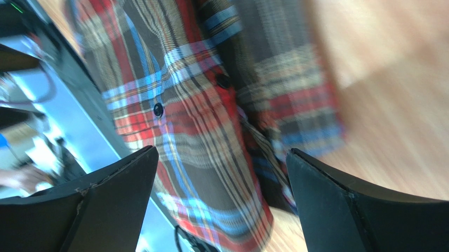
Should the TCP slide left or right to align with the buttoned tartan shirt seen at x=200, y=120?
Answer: left
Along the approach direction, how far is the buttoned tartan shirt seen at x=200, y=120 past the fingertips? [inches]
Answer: 1.1
